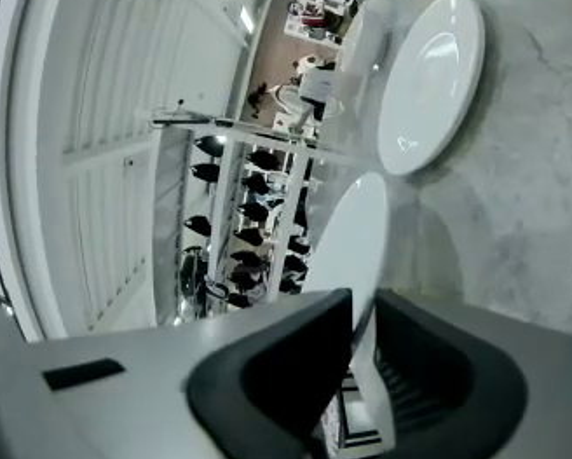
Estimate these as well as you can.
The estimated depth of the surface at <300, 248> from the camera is 228 cm.
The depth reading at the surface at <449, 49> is 13 cm.
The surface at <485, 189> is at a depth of 11 cm.
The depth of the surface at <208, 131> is 138 cm.
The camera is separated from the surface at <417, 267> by 17 cm.
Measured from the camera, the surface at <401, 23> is 24 cm away.
